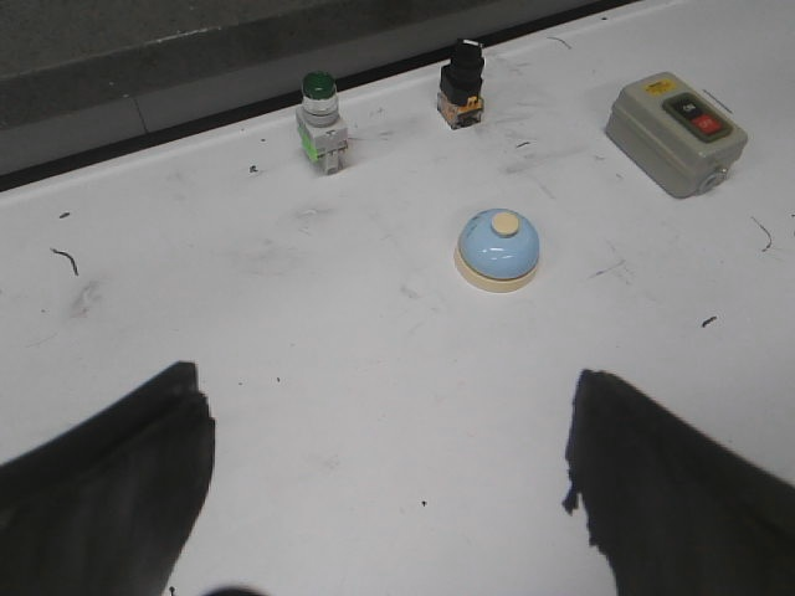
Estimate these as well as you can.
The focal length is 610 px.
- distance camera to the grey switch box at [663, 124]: 0.486 meters
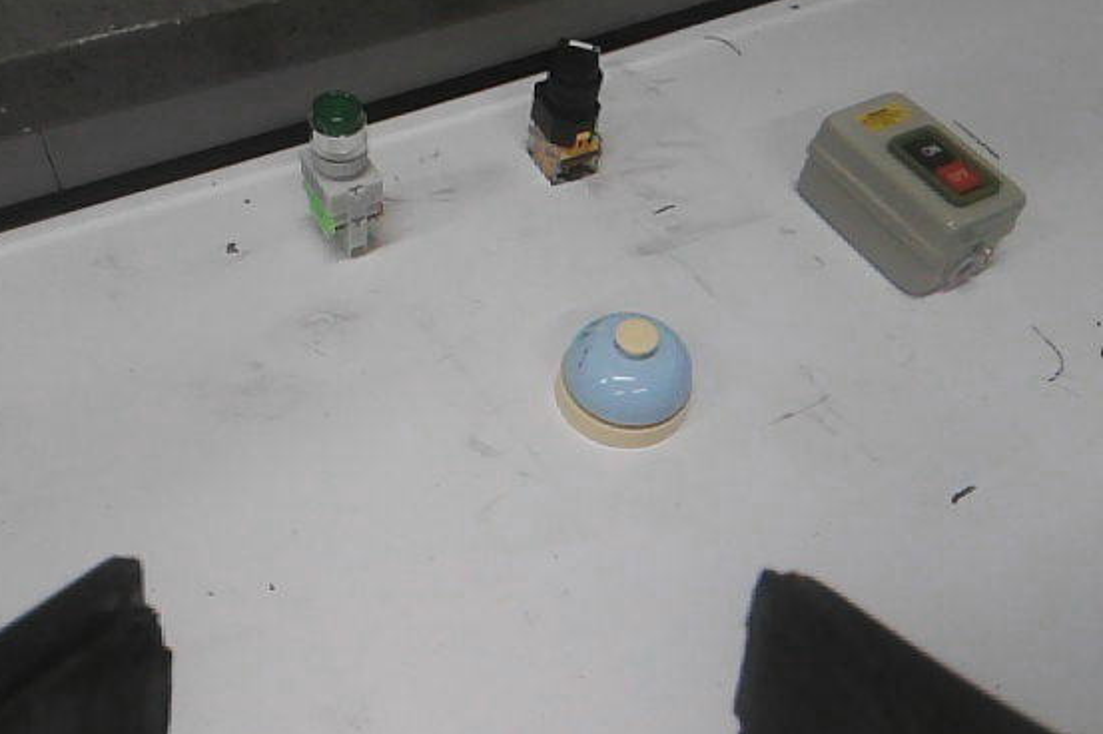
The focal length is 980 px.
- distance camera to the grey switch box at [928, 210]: 0.475 meters
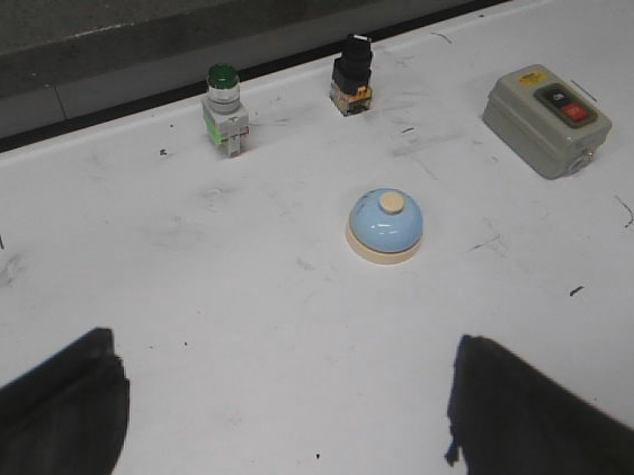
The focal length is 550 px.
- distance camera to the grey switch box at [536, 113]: 0.486 meters
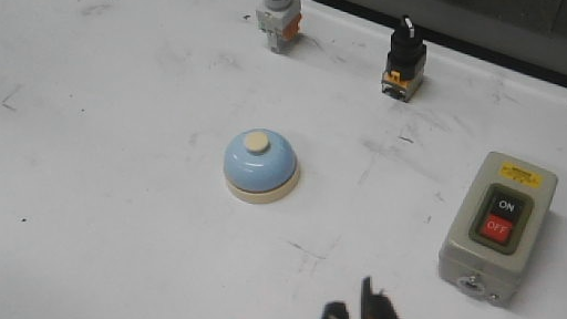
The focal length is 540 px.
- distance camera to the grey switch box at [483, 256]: 0.363 meters
